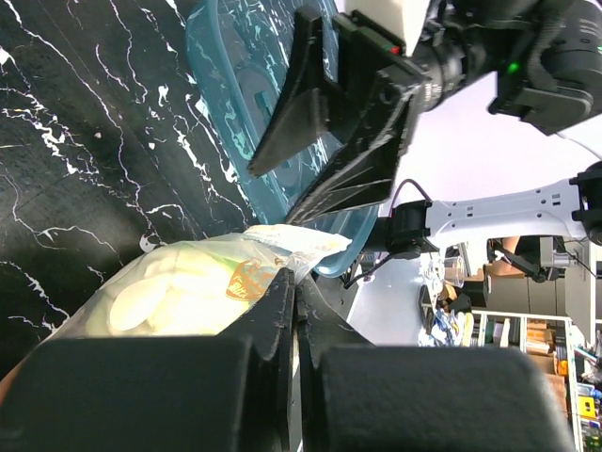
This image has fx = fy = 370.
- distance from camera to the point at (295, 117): 10.7 inches.
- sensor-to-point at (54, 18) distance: 10.7 inches.
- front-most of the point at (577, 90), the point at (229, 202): The point at (577, 90).
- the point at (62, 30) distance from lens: 10.9 inches.
